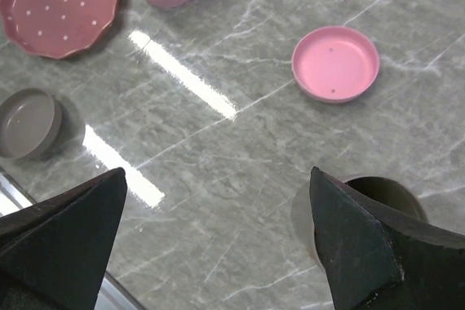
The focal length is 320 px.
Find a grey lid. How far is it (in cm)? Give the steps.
Pixel: (24, 123)
Endpoints: (9, 157), (42, 90)
Size in the image = sqrt((42 - 9)**2 + (157 - 90)**2) = 75 px
True size ~ 10.8 cm
Distance from the camera = focal length * true size / size in the image = 320 * 10.8 / 75 = 46.1 cm
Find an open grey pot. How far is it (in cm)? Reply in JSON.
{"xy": [384, 195], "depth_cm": 31.7}
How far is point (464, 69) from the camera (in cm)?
43.9
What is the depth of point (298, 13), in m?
0.47
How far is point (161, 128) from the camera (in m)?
0.47
